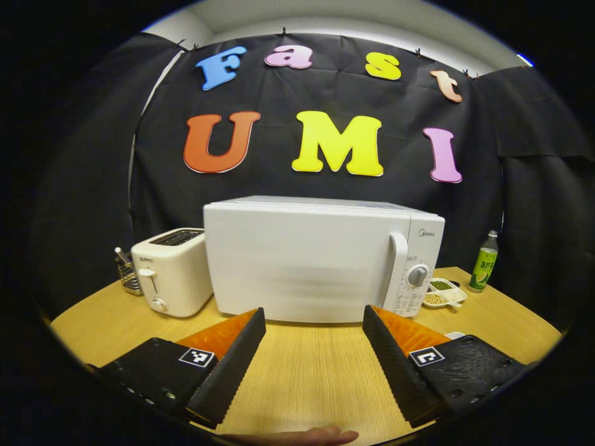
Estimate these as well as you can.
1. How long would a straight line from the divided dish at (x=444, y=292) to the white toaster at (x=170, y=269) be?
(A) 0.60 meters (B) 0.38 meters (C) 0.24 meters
A
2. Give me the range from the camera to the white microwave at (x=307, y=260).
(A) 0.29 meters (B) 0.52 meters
A
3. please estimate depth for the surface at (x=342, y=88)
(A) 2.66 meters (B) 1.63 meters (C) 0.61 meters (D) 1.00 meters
C
